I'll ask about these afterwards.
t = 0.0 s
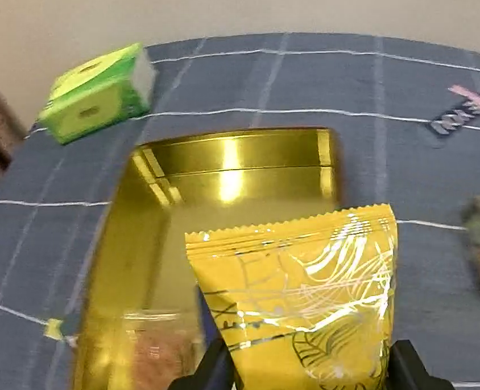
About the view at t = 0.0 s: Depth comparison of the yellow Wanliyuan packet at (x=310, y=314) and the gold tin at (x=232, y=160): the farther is the gold tin.
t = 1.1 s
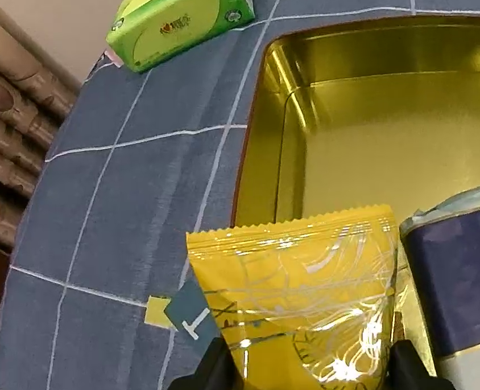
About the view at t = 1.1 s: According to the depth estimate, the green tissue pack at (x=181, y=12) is 29 centimeters from the camera.
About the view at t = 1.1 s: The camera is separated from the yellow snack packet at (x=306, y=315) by 10 centimeters.
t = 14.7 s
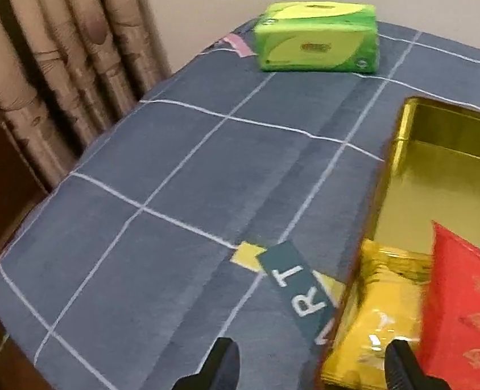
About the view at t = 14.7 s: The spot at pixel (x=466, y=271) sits 15 centimeters from the camera.
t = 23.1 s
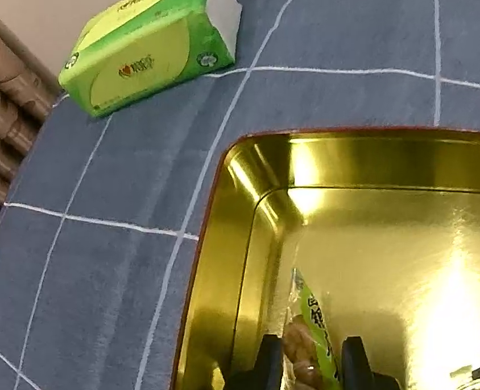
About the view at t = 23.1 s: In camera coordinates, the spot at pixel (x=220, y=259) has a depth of 14 centimeters.
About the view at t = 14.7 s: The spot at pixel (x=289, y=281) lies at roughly 22 centimeters from the camera.
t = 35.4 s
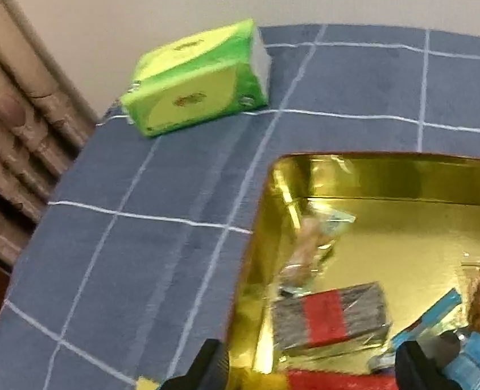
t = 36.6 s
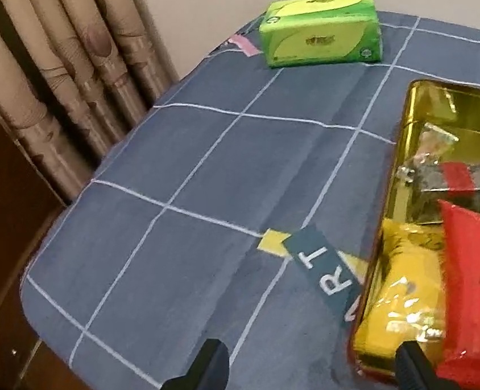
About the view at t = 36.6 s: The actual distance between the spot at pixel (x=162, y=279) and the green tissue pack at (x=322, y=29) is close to 30 centimeters.
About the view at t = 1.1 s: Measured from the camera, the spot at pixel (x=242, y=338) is 10 centimeters away.
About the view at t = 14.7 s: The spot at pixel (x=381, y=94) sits 33 centimeters from the camera.
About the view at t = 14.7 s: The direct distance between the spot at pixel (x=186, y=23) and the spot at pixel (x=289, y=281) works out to 70 centimeters.
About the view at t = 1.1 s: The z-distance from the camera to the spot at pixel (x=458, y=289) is 12 centimeters.
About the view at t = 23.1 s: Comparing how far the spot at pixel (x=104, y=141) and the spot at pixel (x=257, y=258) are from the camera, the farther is the spot at pixel (x=104, y=141).
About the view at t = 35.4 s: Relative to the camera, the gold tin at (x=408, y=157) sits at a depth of 19 centimeters.
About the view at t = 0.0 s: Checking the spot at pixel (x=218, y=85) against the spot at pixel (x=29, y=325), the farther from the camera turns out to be the spot at pixel (x=218, y=85).
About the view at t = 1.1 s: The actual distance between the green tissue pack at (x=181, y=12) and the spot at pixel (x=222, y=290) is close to 28 centimeters.
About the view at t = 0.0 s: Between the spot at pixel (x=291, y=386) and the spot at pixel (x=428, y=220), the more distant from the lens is the spot at pixel (x=428, y=220).
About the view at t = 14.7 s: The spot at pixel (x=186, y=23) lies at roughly 73 centimeters from the camera.
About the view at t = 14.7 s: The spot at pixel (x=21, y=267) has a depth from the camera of 28 centimeters.
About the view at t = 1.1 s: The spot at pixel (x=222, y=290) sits 10 centimeters from the camera.
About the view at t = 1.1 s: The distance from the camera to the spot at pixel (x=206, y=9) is 29 centimeters.
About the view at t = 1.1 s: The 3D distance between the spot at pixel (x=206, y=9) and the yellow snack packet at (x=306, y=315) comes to 29 centimeters.
